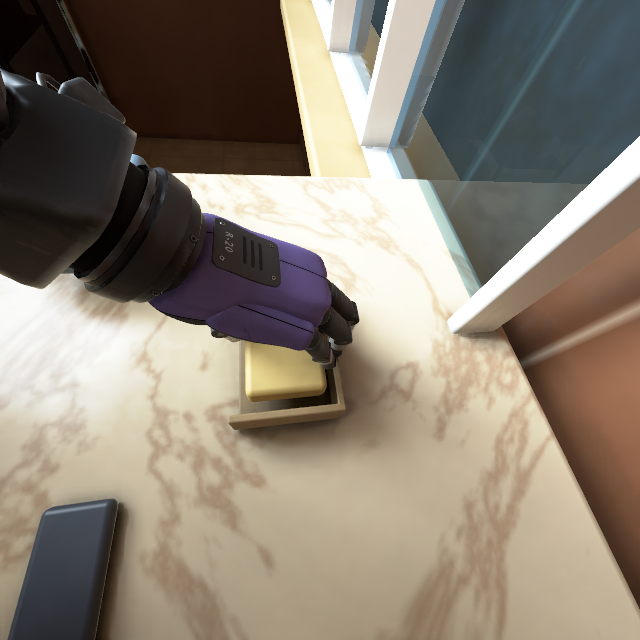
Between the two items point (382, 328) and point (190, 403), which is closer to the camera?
point (190, 403)

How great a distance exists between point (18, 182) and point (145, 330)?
0.237 m

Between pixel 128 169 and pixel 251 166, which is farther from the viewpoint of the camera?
pixel 251 166

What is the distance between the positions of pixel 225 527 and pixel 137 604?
6.8 cm

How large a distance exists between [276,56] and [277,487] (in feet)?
7.001

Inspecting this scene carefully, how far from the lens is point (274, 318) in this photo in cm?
16.1

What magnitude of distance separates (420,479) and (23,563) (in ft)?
1.010

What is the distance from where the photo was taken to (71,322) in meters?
0.291

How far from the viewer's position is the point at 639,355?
261mm

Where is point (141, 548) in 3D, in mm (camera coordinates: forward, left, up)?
(213, 134, -171)

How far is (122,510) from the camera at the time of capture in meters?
0.223

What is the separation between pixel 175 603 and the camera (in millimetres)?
201

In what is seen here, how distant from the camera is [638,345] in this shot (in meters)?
0.261

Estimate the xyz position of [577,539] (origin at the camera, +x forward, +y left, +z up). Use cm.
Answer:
(25.0, -22.6, -19.3)

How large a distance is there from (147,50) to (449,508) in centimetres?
228.6

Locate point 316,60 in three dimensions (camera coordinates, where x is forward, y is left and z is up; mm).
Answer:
(796, 10, 725)

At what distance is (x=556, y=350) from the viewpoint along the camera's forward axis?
1.107ft

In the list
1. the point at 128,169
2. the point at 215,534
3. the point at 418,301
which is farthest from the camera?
the point at 418,301

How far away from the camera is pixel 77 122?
0.105m

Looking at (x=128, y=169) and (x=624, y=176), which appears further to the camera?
(x=624, y=176)

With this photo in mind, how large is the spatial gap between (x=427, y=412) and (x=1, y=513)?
1.181 feet

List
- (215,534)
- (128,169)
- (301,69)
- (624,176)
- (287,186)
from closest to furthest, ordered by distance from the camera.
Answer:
(128,169) → (624,176) → (215,534) → (287,186) → (301,69)

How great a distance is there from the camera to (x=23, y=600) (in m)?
0.185
